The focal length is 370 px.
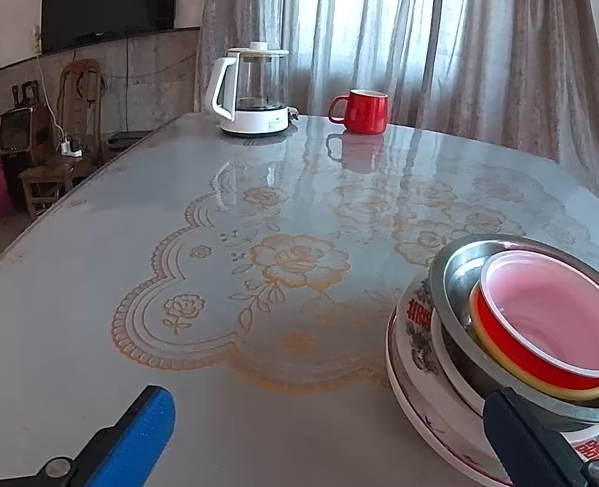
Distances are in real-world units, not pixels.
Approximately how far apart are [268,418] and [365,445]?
0.170 ft

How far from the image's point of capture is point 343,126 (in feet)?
2.311

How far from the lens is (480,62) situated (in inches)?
57.64

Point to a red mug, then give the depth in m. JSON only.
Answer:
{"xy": [361, 111], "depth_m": 0.666}

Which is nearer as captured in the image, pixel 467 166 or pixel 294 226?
pixel 294 226

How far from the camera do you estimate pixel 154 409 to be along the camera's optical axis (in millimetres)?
90

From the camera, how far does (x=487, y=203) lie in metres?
0.448

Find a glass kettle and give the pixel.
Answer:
[253,93]

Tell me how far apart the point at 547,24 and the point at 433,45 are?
1.976ft

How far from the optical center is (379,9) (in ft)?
4.794

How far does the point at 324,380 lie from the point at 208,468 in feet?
0.271

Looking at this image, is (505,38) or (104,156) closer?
(505,38)

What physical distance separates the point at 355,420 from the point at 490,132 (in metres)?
1.792

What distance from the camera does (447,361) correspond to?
15.7 centimetres

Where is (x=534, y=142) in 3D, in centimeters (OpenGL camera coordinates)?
(111.0, 51.5, -147.4)

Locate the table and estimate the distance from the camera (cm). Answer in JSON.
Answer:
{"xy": [211, 461], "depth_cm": 15.1}

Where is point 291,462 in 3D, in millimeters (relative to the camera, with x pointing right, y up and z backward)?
(-5, -103, -154)

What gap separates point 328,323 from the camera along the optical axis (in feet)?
0.788

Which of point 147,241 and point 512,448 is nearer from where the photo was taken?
point 512,448

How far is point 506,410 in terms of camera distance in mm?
80
